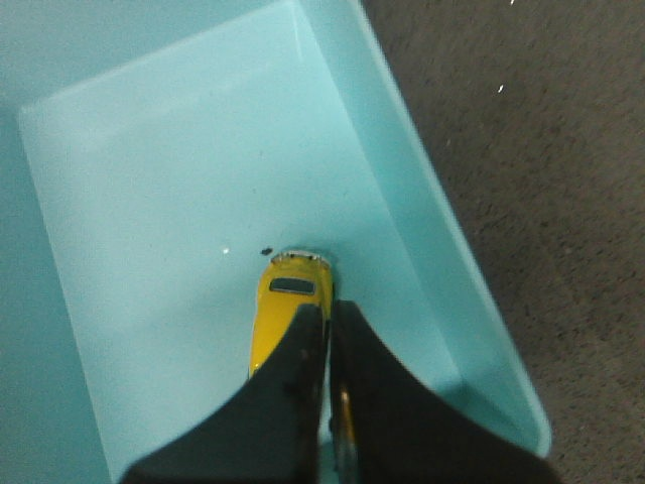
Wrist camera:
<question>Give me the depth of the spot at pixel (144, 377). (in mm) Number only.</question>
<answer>300</answer>
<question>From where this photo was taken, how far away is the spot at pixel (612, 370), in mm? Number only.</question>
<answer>290</answer>
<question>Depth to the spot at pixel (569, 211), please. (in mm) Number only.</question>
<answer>310</answer>
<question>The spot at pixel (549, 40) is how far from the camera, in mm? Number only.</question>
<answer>335</answer>
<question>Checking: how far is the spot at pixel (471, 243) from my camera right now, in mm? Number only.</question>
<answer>310</answer>
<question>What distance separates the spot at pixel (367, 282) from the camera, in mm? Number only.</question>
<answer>305</answer>
